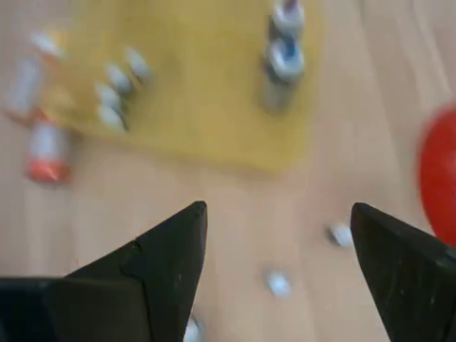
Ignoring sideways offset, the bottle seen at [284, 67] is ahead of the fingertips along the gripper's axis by 0.203 meters.
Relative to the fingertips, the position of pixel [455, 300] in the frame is lower.
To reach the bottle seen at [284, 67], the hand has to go right.
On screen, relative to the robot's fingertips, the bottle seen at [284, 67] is higher.
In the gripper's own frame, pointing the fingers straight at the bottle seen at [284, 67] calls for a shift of 0.018 meters right and 0.043 meters up.
